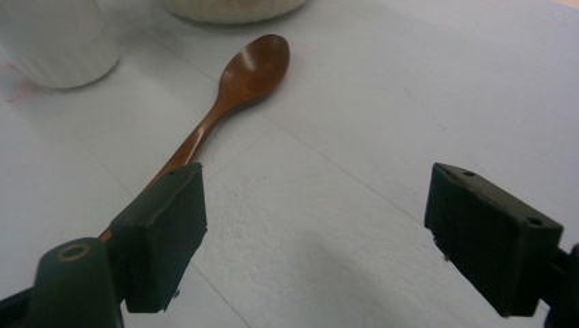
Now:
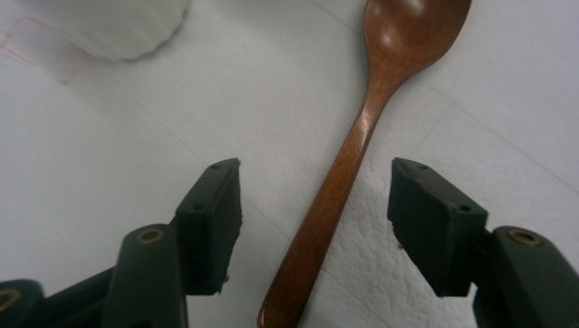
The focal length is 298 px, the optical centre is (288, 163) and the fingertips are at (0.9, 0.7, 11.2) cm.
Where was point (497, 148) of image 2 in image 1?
[304, 150]
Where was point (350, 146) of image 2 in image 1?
[187, 146]
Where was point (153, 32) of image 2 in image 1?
[84, 72]
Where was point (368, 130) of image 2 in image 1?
[202, 135]
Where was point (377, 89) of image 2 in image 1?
[216, 108]
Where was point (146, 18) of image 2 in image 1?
[79, 60]
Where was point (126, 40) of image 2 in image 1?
[62, 71]
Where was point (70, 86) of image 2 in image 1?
[14, 104]
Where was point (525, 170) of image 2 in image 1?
[322, 164]
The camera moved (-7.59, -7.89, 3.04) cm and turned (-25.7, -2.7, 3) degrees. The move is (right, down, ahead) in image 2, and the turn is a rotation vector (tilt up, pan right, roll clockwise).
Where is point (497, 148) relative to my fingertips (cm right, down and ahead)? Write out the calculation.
Same point in image 1: (304, 150)
Lens distortion: small
Without the rotation = (304, 150) rotated by (25.7, 2.7, -3) degrees = (317, 1)
Disparity in x = 317 - 497 = -180 px
Pixels from centre = 317 - 288 = 29 px
Depth = (focal length · move right - pixels from centre · move ahead) / disparity = (298 · (-7.59) - 29 · 3.04) / (-180) = (-2261.82 - 88.16) / (-180) = -2349.98 / (-180) = 13.1 cm
Right of the camera = (x - centre x) · depth / focal length = (497 - 288) · 13.1 / 298 = 9.2 cm
Down from the camera = (y - centre y) · depth / focal length = (148 - 163) · 13.1 / 298 = -0.7 cm
From the fingertips = (right, down, depth) - fingertips = (9.2, -0.7, 13.1) - (0.9, 0.7, 11.2) = (8.3, -1.4, 1.9) cm
Between the fingers? no
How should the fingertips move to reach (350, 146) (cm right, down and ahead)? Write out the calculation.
Same point in image 1: (187, 146)
Lens distortion: small
Without the rotation = (187, 146) rotated by (25.7, 2.7, -3) degrees = (186, 6)
Disparity in x = 186 - 350 = -164 px
Pixels from centre = 186 - 288 = -102 px
Depth = (focal length · move right - pixels from centre · move ahead) / disparity = (298 · (-7.59) - (-102) · 3.04) / (-164) = (-2261.82 - (-310.08)) / (-164) = -1951.74 / (-164) = 11.9 cm
Right of the camera = (x - centre x) · depth / focal length = (350 - 288) · 11.9 / 298 = 2.5 cm
Down from the camera = (y - centre y) · depth / focal length = (146 - 163) · 11.9 / 298 = -0.7 cm
From the fingertips = (right, down, depth) - fingertips = (2.5, -0.7, 11.9) - (0.9, 0.7, 11.2) = (1.6, -1.4, 0.7) cm
Between the fingers? maybe
